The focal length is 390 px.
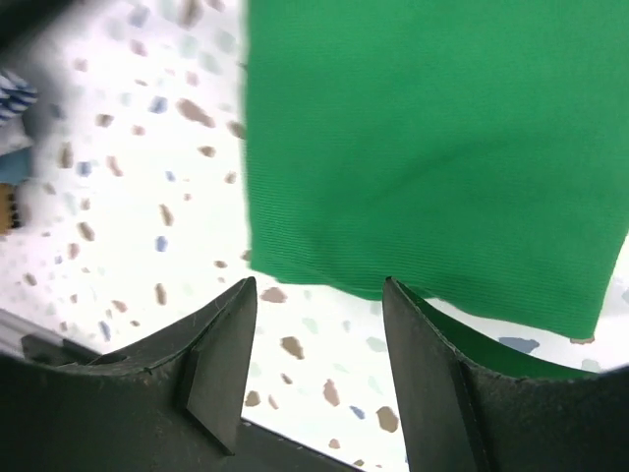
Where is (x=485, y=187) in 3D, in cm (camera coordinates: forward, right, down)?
(16.4, 6.9, -2.3)

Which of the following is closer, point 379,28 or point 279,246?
point 379,28

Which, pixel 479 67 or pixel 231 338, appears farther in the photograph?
pixel 479 67

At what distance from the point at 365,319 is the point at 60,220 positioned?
308mm

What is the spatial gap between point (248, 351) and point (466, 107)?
129 millimetres

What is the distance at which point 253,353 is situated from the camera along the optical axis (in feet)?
0.944

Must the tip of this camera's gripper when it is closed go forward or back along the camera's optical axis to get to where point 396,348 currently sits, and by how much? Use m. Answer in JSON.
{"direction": "back", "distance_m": 0.028}

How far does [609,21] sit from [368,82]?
91 mm

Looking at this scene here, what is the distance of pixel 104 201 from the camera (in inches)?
12.72

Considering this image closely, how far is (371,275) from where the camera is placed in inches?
7.33

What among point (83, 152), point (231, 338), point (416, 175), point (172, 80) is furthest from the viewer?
point (83, 152)

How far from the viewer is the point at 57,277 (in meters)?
0.390

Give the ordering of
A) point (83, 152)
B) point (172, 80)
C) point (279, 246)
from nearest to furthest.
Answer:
point (279, 246), point (172, 80), point (83, 152)

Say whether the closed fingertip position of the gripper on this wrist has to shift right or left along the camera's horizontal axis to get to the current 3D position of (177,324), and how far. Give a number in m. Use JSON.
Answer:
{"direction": "left", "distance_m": 0.035}

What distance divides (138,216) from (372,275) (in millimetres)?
215

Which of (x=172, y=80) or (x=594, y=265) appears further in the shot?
(x=172, y=80)

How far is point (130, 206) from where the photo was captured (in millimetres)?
310

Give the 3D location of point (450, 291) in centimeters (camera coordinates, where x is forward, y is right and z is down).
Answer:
(17.4, 5.8, 2.2)

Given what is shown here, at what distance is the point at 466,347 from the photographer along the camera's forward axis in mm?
82

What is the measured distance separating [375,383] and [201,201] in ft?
0.558

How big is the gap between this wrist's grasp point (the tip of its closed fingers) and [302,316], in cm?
11.4

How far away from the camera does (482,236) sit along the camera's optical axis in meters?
0.167

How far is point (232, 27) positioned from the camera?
0.227 metres

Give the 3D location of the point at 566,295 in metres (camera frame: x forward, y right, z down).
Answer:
(0.157, 0.100, 0.022)

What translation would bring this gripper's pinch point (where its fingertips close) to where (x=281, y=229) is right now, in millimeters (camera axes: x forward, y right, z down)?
(48, -19, -24)

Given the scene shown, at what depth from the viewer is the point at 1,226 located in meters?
0.381

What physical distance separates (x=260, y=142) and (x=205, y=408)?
0.140 m
